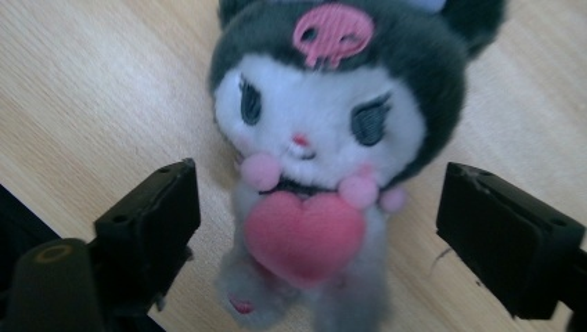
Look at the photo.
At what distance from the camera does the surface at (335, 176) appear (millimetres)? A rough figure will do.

roughly 77 mm

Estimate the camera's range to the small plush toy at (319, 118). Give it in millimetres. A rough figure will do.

roughly 72 mm

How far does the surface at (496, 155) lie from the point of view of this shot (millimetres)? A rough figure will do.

roughly 119 mm

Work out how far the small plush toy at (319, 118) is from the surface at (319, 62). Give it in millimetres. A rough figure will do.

roughly 13 mm

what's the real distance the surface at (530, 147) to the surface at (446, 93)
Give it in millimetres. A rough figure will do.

roughly 75 mm

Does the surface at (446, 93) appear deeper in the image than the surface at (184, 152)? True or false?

false

